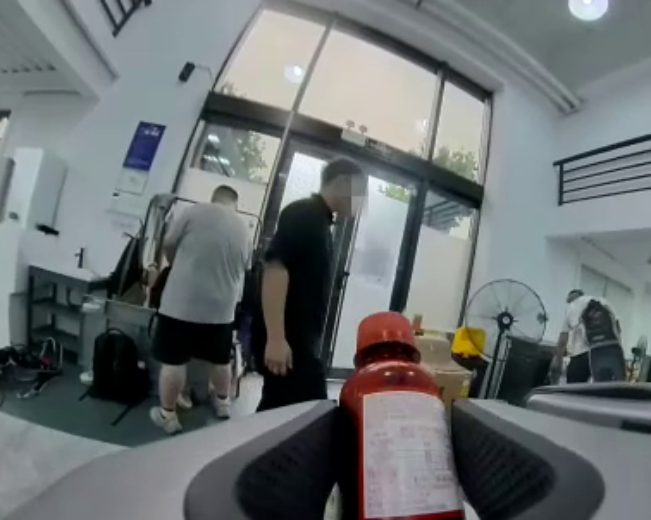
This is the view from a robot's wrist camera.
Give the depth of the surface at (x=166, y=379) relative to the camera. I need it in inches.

57.5 in

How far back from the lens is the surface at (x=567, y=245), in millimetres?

3030 mm

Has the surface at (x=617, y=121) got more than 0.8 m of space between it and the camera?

Yes

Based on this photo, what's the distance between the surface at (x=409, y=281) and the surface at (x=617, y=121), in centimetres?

383.5 cm

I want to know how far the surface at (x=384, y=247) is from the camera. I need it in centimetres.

288.1 cm

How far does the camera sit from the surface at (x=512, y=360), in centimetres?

234.3 cm

